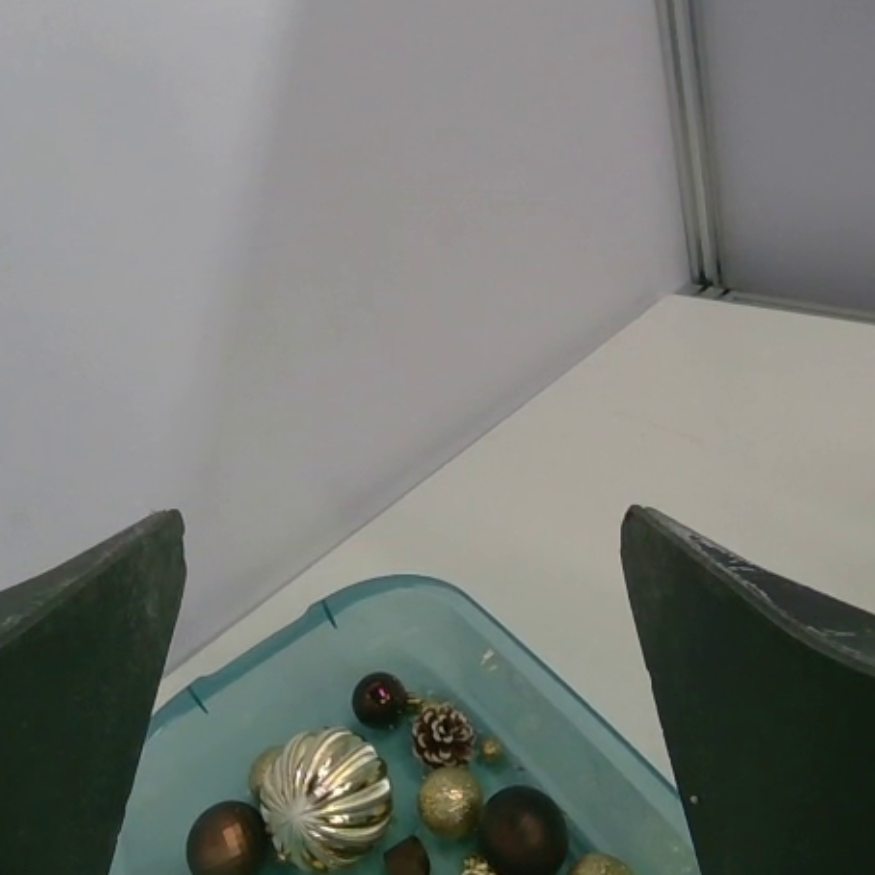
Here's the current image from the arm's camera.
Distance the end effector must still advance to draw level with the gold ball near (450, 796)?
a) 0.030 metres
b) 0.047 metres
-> a)
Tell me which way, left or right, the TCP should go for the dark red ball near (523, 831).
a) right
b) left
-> a)
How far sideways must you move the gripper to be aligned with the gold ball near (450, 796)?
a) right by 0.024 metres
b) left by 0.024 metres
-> a)
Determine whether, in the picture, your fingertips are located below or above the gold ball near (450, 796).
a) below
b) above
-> b)
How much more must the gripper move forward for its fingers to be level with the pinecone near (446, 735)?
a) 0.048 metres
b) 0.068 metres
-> b)
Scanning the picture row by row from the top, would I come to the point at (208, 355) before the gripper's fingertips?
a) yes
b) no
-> a)
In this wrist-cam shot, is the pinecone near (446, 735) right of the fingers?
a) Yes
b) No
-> a)
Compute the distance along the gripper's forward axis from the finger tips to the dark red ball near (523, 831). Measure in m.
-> 0.007 metres
